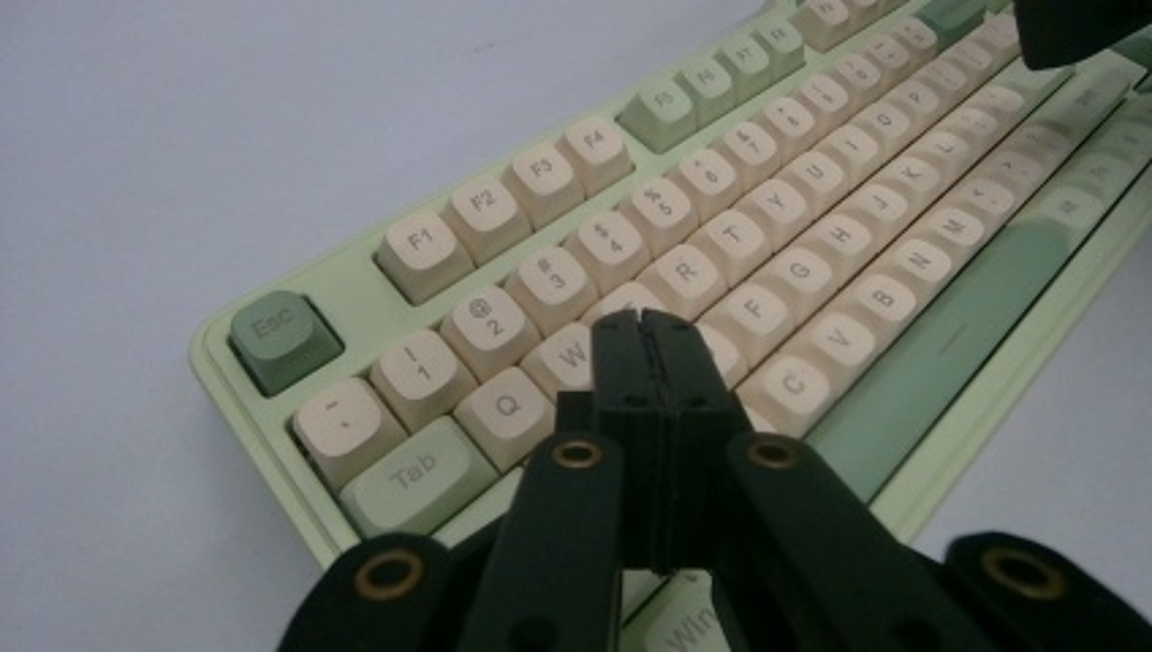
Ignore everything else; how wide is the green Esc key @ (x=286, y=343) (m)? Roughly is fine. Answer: I'd estimate 0.02 m.
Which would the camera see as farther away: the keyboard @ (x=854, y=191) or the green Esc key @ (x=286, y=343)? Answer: The keyboard, it's more distant.
